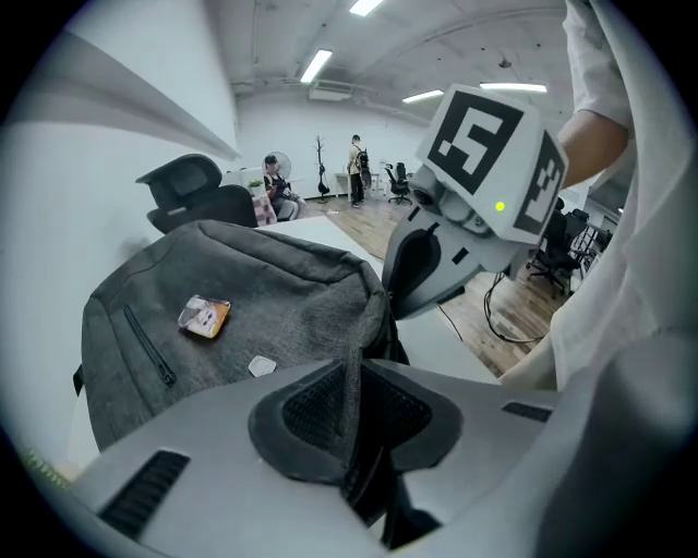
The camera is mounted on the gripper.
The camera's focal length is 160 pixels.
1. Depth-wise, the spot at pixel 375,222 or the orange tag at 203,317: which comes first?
orange tag at 203,317
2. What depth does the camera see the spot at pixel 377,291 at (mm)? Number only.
147
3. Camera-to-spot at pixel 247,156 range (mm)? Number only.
2855
